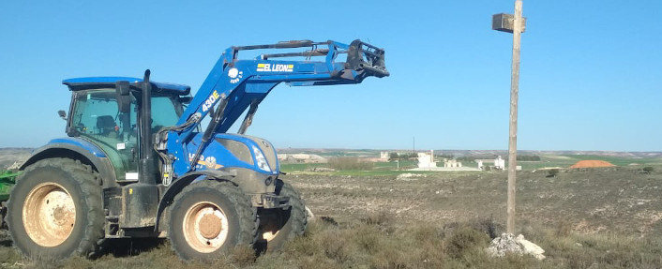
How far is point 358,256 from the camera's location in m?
9.57

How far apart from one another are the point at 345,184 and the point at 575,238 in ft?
88.7

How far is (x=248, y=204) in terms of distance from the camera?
8.87 metres

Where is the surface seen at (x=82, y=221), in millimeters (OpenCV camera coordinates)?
(-3744, 1311, 9352)

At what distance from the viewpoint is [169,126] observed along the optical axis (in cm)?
1048

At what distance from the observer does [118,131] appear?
10.1 m

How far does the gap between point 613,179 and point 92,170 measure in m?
20.3

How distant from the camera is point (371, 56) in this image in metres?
9.74

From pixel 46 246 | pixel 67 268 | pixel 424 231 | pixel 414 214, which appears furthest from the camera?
pixel 414 214

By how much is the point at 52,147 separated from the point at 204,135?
239 centimetres

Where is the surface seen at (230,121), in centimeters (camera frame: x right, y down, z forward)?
(-173, -23, 1067)

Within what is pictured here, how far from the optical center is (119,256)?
32.9ft

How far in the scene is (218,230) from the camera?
8.99m

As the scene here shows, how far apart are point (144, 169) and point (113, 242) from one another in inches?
75.8

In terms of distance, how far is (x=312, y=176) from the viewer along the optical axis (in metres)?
47.9

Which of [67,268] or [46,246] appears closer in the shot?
[67,268]

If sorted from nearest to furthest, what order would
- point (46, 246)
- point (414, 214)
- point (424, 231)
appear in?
point (46, 246), point (424, 231), point (414, 214)

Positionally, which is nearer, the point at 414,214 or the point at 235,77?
the point at 235,77

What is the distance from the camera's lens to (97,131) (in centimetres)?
1019

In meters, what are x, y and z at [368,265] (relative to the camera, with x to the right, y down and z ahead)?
(0.52, 1.85, 8.80)

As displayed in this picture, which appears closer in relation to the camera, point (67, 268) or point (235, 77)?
point (67, 268)

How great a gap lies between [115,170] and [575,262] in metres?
6.87

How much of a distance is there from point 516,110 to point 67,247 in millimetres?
7436
